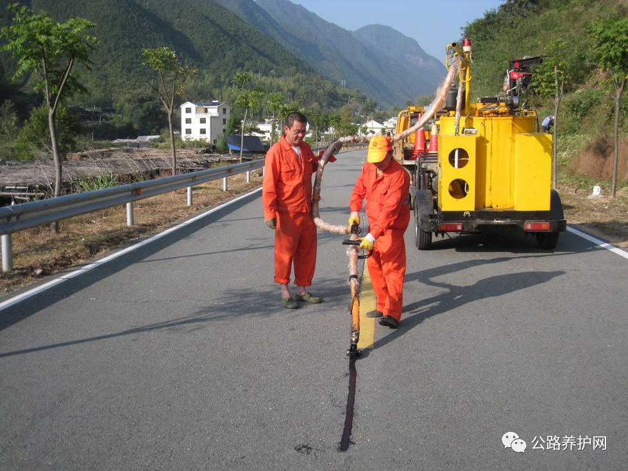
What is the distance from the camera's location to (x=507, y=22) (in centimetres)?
5256

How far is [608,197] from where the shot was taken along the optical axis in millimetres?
15797

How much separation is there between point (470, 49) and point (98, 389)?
21.5ft

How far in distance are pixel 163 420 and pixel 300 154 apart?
3274mm

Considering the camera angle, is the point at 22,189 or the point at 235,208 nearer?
the point at 235,208

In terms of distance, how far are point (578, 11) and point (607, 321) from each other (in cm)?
3972

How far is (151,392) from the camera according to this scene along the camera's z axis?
4254 mm

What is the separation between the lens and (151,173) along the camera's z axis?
25953 mm

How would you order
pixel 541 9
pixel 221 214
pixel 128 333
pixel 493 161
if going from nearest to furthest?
pixel 128 333
pixel 493 161
pixel 221 214
pixel 541 9

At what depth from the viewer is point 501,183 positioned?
29.0 ft

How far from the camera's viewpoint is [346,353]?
5008 millimetres

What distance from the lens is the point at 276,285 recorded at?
728 cm

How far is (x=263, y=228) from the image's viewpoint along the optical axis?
1165cm

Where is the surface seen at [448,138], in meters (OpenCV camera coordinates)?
(1.83, -1.33, 8.62)

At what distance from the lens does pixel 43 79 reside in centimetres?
1207

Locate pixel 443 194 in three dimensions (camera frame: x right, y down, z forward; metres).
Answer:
(1.80, -0.57, 8.77)

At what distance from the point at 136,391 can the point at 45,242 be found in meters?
6.04

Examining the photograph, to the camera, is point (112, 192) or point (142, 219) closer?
point (112, 192)

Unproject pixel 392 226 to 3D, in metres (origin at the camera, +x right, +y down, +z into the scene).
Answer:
(0.72, -0.08, 5.79)

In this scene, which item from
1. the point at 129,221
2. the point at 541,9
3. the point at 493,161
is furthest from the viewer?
the point at 541,9

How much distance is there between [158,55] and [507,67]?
23583 mm

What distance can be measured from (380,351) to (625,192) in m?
13.6

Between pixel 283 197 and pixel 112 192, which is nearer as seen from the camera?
pixel 283 197
